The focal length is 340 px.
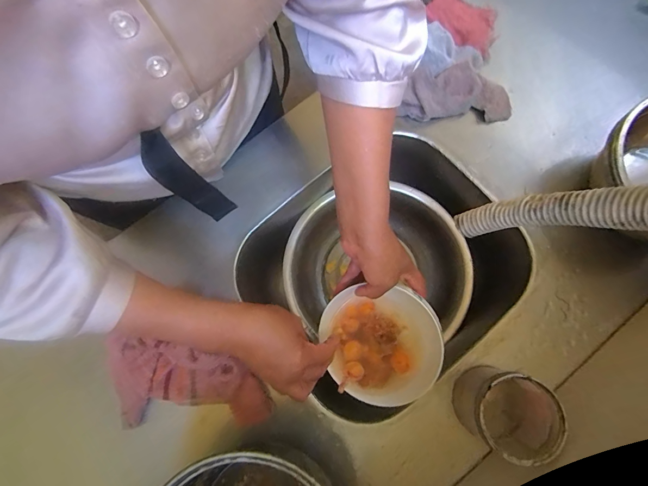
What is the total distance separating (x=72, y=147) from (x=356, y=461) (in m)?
0.42

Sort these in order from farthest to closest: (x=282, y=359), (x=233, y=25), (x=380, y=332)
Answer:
(x=380, y=332) → (x=282, y=359) → (x=233, y=25)

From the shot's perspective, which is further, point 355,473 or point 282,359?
point 355,473

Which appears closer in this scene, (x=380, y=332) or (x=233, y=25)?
(x=233, y=25)

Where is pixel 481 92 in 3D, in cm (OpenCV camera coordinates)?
(22.6, -21.6, 49.0)

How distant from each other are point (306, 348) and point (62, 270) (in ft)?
0.75

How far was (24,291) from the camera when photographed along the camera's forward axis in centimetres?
25.8

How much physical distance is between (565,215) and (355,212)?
0.626 ft

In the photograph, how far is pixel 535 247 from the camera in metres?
0.46

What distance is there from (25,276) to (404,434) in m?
0.42

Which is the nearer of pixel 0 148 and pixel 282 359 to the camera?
pixel 0 148

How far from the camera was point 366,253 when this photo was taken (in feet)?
1.21

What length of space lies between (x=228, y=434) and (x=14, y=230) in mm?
310

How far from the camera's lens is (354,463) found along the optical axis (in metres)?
0.41

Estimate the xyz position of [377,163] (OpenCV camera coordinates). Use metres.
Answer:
(0.053, -0.078, 0.335)

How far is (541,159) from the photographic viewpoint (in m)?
0.49

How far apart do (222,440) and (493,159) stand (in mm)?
529

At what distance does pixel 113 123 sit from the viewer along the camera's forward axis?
20.6cm

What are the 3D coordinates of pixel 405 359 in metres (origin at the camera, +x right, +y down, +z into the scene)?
(0.108, 0.155, 0.455)

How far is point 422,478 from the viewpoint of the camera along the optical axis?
15.71 inches

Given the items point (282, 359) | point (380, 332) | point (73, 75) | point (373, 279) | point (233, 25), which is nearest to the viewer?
point (73, 75)

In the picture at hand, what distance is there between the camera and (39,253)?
0.27m

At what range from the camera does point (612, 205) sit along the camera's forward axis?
18.3 cm
